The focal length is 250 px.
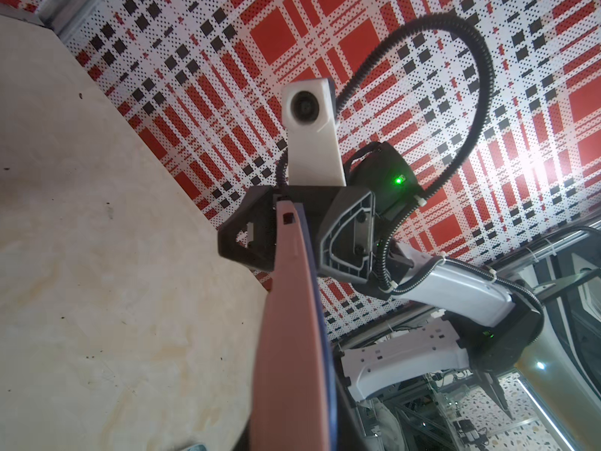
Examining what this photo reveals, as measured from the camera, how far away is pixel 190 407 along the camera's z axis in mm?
336

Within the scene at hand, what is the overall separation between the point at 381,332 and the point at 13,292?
790 millimetres

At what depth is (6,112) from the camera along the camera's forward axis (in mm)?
314

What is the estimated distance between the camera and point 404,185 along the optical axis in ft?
0.836

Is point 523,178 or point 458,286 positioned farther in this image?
point 523,178

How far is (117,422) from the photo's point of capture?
10.26 inches

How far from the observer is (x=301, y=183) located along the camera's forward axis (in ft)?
0.674

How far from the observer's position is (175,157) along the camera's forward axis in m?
0.604

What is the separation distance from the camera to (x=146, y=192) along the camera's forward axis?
458 mm

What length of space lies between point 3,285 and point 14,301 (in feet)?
0.054

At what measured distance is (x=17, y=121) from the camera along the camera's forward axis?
320mm

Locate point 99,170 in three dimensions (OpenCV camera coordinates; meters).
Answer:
(-0.312, -0.080, 0.391)

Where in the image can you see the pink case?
(287, 331)

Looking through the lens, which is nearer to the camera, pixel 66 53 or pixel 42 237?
pixel 42 237

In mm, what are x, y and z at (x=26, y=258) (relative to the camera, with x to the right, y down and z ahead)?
(-282, 31, 261)

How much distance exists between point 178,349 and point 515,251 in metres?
0.856

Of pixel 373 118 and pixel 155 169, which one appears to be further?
pixel 373 118

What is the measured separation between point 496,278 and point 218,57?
62.4 cm
